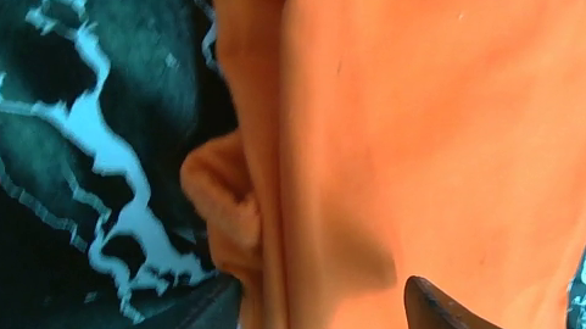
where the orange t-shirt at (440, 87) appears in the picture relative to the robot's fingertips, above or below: above
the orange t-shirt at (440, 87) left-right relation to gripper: right
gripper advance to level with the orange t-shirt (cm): 4
